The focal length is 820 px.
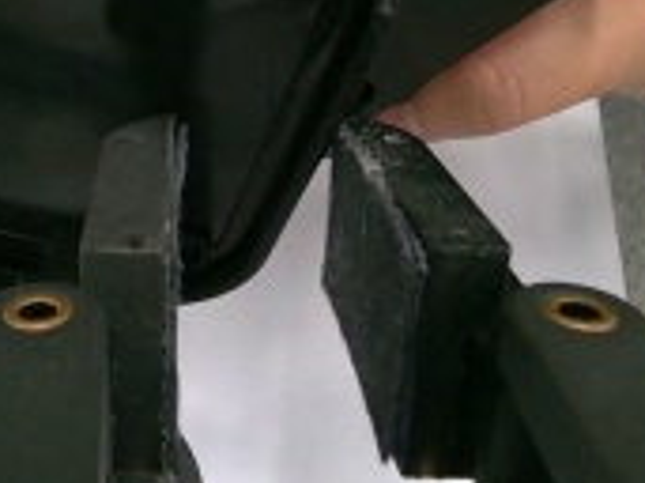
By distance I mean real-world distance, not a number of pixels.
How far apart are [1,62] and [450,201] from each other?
0.054 metres

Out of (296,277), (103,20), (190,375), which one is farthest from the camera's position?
(296,277)

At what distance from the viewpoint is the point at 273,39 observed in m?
0.081

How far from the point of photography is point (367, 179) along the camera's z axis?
9.5cm

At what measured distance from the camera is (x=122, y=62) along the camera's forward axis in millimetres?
82

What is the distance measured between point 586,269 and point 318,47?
0.732 feet

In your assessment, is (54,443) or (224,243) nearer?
(54,443)

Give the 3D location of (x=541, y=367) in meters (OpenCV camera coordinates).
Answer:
(0.017, 0.010, 0.070)

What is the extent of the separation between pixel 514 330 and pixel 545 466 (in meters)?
0.011

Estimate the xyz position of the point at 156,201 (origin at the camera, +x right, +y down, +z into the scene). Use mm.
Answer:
(-16, -4, 76)

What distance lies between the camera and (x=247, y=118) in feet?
0.289

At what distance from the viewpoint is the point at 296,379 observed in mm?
229

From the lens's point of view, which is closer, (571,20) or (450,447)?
(450,447)

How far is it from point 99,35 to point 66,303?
0.028 meters

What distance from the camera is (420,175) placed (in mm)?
93

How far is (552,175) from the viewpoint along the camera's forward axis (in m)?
0.299

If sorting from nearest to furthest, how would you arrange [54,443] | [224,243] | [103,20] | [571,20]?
1. [54,443]
2. [103,20]
3. [224,243]
4. [571,20]

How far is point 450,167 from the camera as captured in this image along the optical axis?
0.283 meters

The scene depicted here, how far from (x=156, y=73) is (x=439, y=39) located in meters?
0.070

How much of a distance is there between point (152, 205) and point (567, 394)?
3.8 centimetres

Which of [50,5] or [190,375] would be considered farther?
[190,375]

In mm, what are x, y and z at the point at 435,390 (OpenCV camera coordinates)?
(10, 14, 83)

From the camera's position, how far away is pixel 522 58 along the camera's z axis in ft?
0.520
